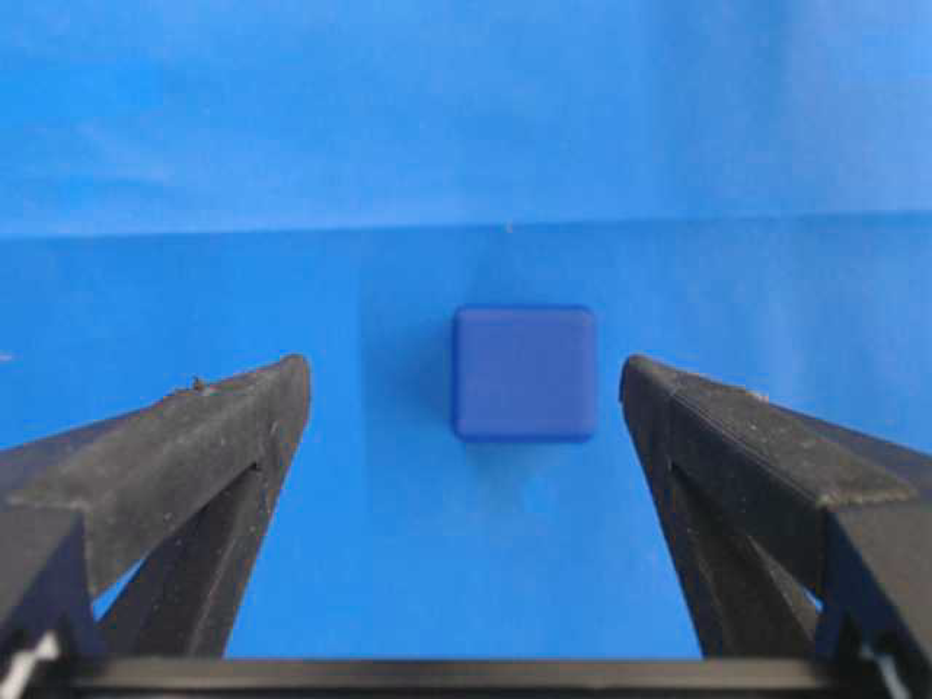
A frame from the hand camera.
I'm wondering whether the blue block is less wide than 0.02m. nope
i need the depth for the blue block 0.260m
